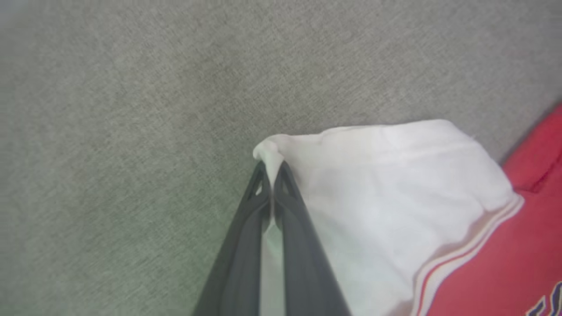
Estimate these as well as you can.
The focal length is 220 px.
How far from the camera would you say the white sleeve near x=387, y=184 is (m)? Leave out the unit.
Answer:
0.11
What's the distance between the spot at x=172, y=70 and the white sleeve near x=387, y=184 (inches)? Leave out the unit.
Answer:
5
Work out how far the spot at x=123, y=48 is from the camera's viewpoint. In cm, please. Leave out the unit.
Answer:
11
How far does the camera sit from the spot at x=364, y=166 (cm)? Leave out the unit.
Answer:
11
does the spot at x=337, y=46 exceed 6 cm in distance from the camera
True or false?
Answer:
true
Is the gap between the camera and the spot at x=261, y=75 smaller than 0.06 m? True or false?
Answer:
false
